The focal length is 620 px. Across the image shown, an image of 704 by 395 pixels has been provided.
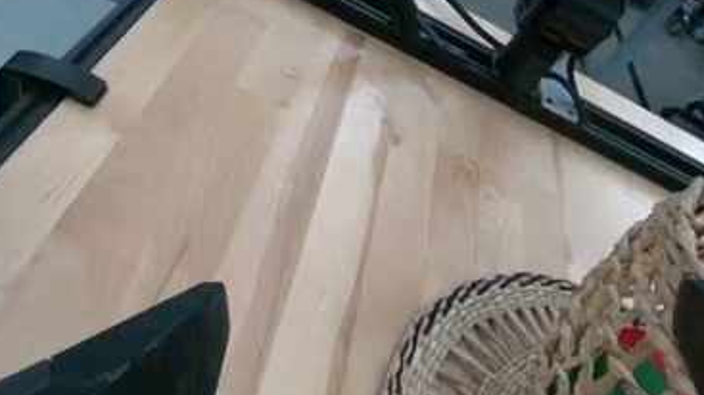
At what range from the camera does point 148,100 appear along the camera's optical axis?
1.495ft

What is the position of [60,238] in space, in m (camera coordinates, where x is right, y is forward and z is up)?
(-0.162, 0.356, -0.023)

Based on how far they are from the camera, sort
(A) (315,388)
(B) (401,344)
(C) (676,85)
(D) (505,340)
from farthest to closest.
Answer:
(C) (676,85)
(D) (505,340)
(B) (401,344)
(A) (315,388)

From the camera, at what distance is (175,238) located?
15.29 inches

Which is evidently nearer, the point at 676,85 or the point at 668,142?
the point at 668,142

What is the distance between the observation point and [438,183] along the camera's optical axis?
539 mm

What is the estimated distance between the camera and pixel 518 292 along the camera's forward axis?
475 mm

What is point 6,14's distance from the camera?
5.243 feet

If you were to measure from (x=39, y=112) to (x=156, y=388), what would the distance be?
0.38 m

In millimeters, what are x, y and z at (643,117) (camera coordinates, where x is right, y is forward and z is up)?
(392, 809, 107)

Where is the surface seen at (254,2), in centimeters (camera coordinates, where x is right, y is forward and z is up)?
(-9.2, 59.9, 18.5)

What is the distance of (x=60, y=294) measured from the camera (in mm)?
335

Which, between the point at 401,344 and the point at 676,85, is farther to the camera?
the point at 676,85

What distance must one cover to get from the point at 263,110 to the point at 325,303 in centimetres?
17.9

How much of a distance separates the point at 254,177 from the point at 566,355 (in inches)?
9.68

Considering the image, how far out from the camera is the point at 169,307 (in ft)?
0.31

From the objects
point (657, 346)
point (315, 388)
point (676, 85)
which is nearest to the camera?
point (657, 346)

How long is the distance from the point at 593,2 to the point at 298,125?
30.8 cm

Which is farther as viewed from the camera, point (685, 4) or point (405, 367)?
point (685, 4)

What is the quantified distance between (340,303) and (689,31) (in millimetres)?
4155

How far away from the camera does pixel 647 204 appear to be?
679 mm

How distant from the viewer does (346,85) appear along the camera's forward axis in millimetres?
575

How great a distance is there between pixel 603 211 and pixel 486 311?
0.825 feet
